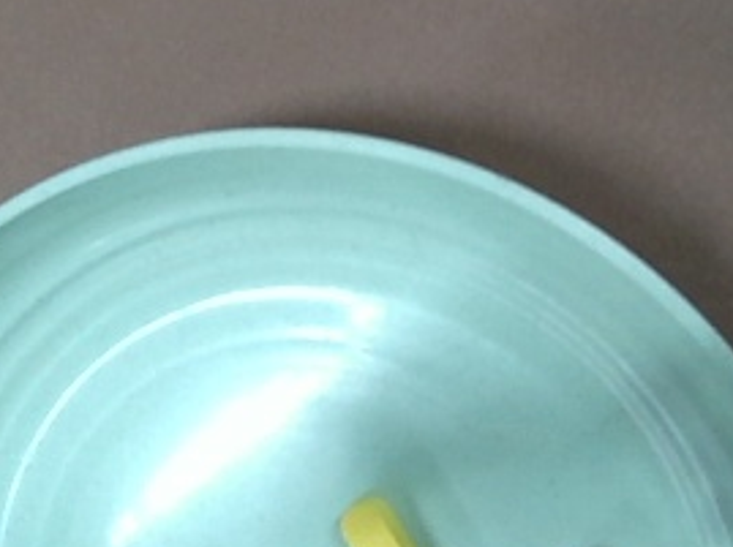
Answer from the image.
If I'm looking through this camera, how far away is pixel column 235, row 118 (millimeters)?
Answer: About 210 millimeters from the camera.
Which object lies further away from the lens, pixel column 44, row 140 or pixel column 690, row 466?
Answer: Pixel column 44, row 140 is more distant.
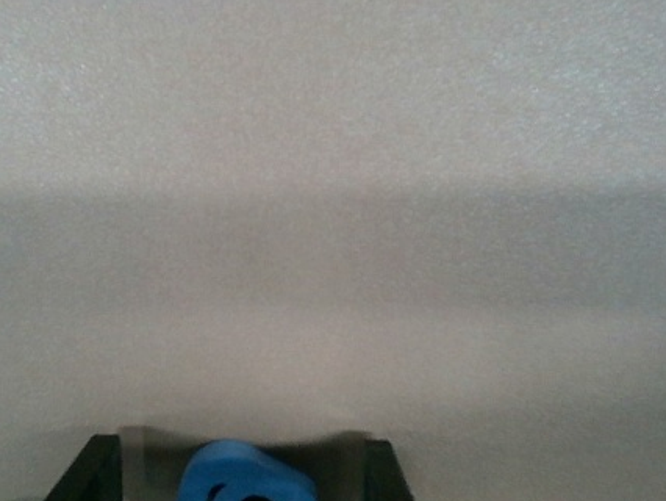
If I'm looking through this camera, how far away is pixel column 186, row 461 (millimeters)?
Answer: About 156 millimeters from the camera.
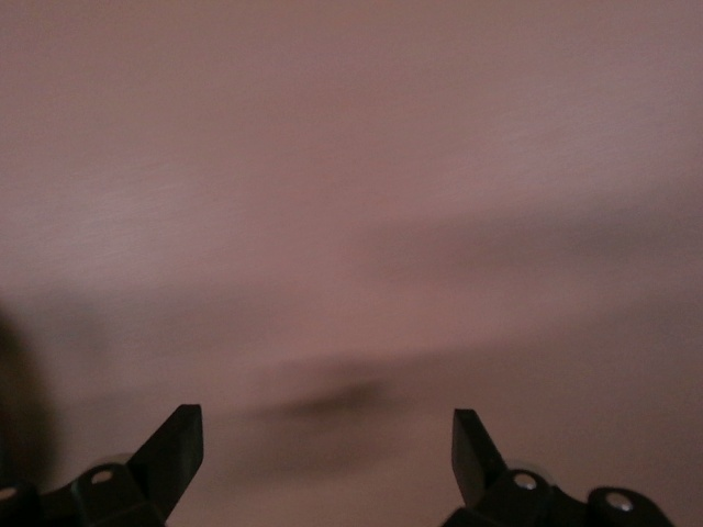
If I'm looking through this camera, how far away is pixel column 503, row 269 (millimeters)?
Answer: About 208 millimeters from the camera.
